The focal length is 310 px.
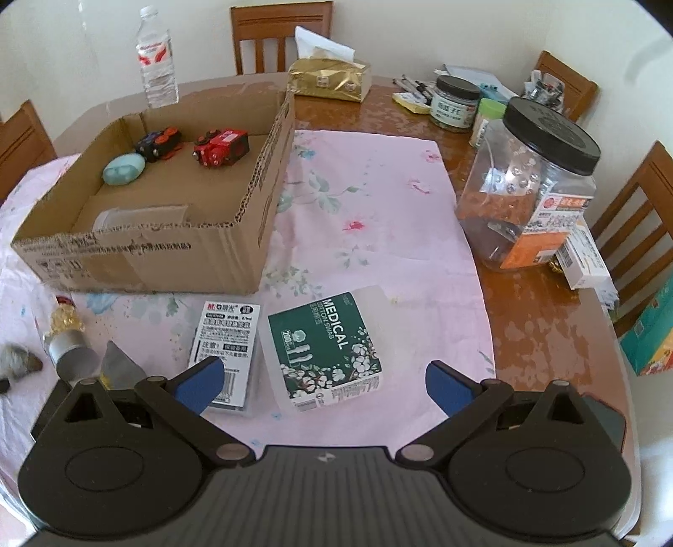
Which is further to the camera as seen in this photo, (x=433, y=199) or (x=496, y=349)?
(x=433, y=199)

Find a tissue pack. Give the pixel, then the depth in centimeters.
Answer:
(328,80), 43.3 centimeters

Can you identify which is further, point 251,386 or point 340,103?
point 340,103

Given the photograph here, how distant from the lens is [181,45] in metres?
0.903

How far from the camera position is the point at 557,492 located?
35 mm

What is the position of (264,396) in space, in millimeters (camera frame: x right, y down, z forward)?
(-41, 72, 198)

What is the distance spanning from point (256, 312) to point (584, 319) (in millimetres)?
311

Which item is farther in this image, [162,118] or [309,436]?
[162,118]

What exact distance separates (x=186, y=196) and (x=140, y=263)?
120 millimetres

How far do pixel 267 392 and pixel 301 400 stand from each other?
0.043 m

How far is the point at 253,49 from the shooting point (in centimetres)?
93.2

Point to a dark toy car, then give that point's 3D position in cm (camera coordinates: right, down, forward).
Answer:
(159,144), at (-20.4, -17.7, 31.6)

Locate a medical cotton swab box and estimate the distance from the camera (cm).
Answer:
[323,349], 17.6 cm

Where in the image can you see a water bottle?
(156, 58)

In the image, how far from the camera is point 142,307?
0.764 feet

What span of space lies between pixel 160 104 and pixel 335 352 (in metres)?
0.560

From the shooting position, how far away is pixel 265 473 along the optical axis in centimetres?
5.0

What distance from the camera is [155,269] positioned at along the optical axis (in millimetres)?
208

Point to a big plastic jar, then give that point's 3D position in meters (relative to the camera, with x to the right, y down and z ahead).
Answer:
(530, 189), at (0.155, -0.075, 0.192)

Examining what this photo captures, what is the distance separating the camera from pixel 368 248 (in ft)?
0.893

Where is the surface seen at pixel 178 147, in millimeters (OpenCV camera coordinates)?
(-193, -185, 348)

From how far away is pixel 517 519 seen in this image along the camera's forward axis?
0.033 metres

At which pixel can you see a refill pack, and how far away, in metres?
[225,337], 0.212 metres
